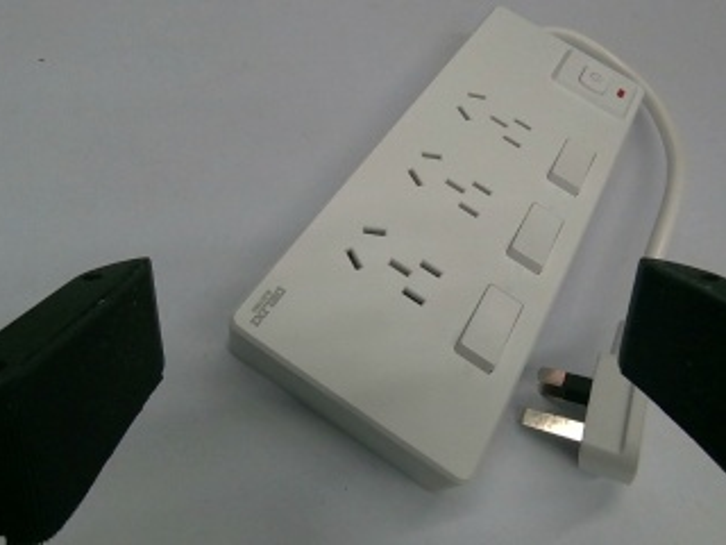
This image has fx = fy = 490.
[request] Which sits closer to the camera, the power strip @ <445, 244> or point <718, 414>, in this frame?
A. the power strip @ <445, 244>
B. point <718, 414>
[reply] B
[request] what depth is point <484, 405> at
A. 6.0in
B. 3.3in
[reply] A
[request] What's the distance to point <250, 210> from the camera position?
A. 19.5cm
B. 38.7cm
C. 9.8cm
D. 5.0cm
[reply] A
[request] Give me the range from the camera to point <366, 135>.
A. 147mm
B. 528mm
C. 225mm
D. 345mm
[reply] C
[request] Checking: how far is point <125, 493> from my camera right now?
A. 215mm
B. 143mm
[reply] B
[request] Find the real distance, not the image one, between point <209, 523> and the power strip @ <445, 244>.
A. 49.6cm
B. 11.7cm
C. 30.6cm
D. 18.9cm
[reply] B
